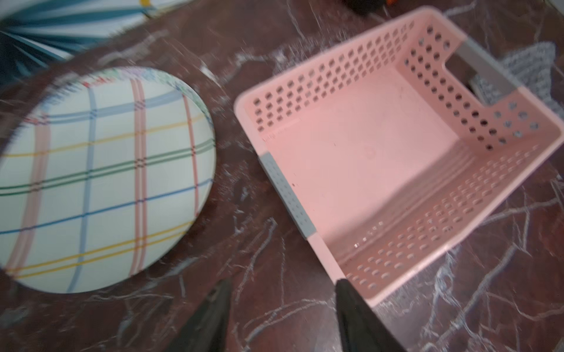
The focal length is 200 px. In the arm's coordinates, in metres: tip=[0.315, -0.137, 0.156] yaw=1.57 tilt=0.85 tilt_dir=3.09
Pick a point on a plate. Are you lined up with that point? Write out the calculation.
Plate: at (107, 183)
Going straight down, the gripper lands at: (275, 271)
Offset right in the image ≈ -0.208 m
Offset up in the image ≈ 0.095 m
Image right, in the arm's axes = (cos(yaw), sin(yaw)) = (cos(1.57), sin(1.57)) = (0.001, 1.000)
Image up, in the arm's axes = (-sin(yaw), cos(yaw)) = (-1.000, 0.001)
Move = offset right × image right + offset up × image up = -0.208 × (0.001, 1.000) + 0.095 × (-1.000, 0.001) = (-0.095, -0.208) m
Target = tip + move = (0.315, -0.137) + (-0.095, -0.208) = (0.220, -0.345) m
Length of the move = √((-0.095)² + (-0.208)²) = 0.229 m
Lined up (within 0.02 m)? 0.229 ≥ 0.02, so no
